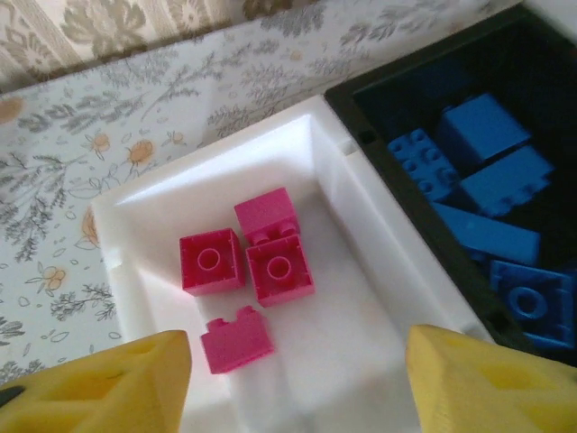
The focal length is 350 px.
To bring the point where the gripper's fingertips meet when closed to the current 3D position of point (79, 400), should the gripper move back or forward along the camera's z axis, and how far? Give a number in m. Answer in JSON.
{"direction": "back", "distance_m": 0.031}

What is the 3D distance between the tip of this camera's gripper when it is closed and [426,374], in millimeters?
32

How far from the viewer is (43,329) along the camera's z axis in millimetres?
219

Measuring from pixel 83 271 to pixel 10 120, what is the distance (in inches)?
6.62

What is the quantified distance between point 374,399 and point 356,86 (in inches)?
6.34

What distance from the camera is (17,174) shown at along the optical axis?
27.1cm

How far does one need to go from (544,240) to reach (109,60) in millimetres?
377

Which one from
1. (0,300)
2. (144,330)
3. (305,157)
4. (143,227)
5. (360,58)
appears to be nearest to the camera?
(144,330)

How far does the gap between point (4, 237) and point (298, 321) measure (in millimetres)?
220

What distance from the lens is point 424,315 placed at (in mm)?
139

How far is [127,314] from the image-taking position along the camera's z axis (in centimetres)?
13.7

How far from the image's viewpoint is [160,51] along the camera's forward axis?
310mm

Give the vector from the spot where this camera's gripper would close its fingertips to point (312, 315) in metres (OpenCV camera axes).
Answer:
(0.010, 0.023, 0.112)

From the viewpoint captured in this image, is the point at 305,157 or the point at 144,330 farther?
the point at 305,157

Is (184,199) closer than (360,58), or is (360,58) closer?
(184,199)

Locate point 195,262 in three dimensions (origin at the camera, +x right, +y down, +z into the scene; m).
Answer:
(-0.055, 0.026, 0.200)

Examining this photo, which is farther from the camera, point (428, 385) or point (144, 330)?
point (144, 330)

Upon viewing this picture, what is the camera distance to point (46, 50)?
11.92 inches

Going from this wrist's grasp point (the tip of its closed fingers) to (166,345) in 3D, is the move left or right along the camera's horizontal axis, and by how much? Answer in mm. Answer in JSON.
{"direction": "left", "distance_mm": 31}

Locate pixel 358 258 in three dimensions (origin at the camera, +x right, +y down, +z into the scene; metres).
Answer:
(0.039, 0.024, 0.205)

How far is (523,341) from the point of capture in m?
0.117

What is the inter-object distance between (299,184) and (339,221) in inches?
1.30

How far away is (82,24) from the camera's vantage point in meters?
0.293

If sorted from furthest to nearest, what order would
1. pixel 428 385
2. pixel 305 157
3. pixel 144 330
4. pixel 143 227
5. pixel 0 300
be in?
pixel 0 300, pixel 305 157, pixel 143 227, pixel 144 330, pixel 428 385

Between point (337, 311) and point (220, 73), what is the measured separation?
0.213 meters

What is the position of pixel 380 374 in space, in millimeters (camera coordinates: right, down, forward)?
(48, 85, 189)

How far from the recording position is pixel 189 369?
0.310ft
